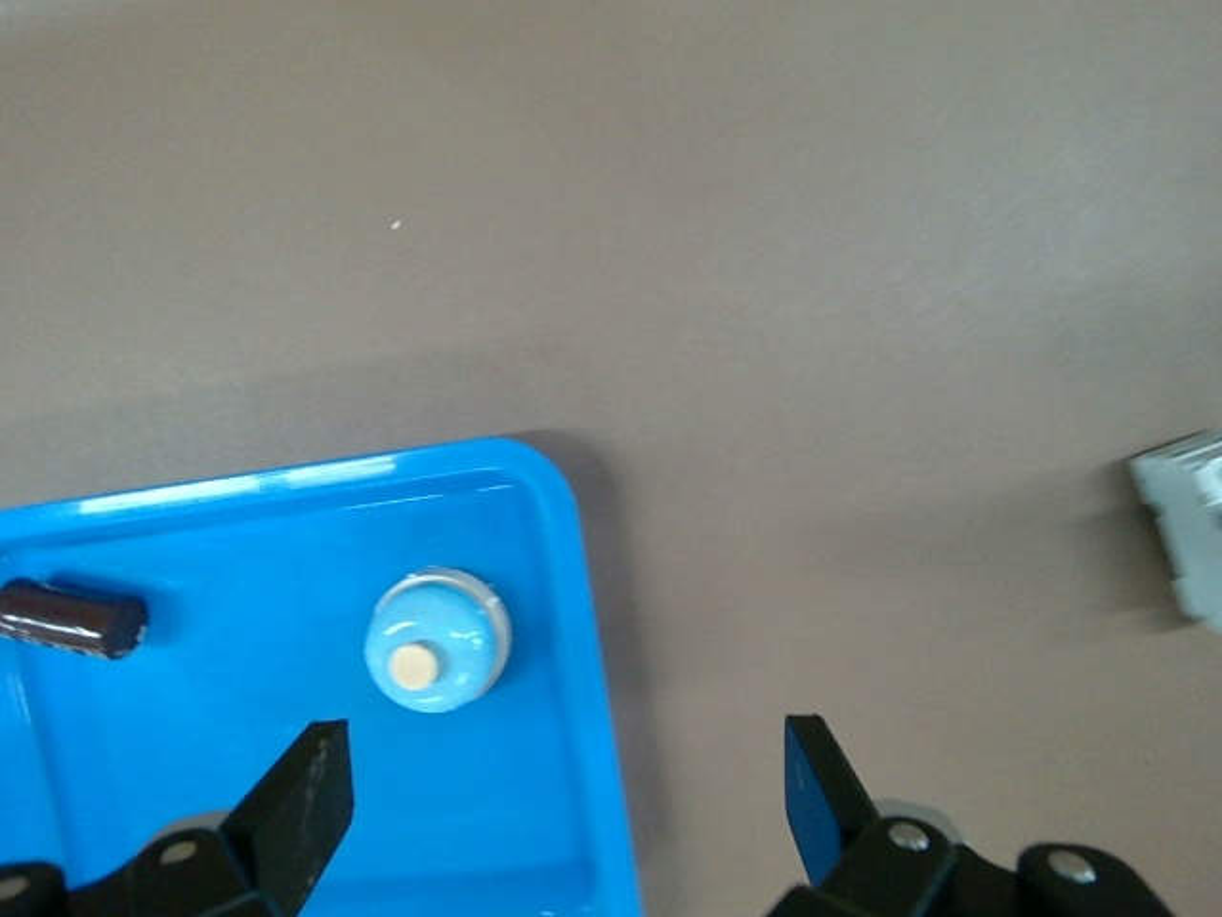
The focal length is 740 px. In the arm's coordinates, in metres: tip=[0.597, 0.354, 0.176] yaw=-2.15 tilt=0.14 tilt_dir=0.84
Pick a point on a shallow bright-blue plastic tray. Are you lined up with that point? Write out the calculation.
Shallow bright-blue plastic tray: at (547, 660)
Going straight down, the gripper lands at: (641, 553)
Gap right in the image ≈ -0.045 m
Gap up in the image ≈ -0.052 m
Image right, in the arm's axes = (cos(yaw), sin(yaw)) = (cos(-2.15), sin(-2.15)) = (-0.547, -0.837)
Image up, in the arm's axes = (-sin(yaw), cos(yaw)) = (0.837, -0.547)
Move = gap right × image right + gap up × image up = -0.045 × (-0.547, -0.837) + (-0.052) × (0.837, -0.547) = (-0.019, 0.066) m
Target = tip + move = (0.597, 0.354) + (-0.019, 0.066) = (0.578, 0.420) m
Distance to move = √((-0.019)² + 0.066²) = 0.069 m
Lined up (within 0.02 m)? 0.069 ≥ 0.02, so no
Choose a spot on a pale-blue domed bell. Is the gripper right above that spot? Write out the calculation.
Pale-blue domed bell: at (438, 640)
Going straight down, the gripper lands at: (641, 553)
Gap right in the image ≈ -0.084 m
Gap up in the image ≈ -0.031 m
Image right, in the arm's axes = (cos(yaw), sin(yaw)) = (cos(-2.15), sin(-2.15)) = (-0.547, -0.837)
Image up, in the arm's axes = (-sin(yaw), cos(yaw)) = (0.837, -0.547)
Move = gap right × image right + gap up × image up = -0.084 × (-0.547, -0.837) + (-0.031) × (0.837, -0.547) = (0.020, 0.087) m
Target = tip + move = (0.597, 0.354) + (0.020, 0.087) = (0.617, 0.441) m
Distance to move = √(0.020² + 0.087²) = 0.089 m
Lined up (within 0.02 m)? 0.089 ≥ 0.02, so no
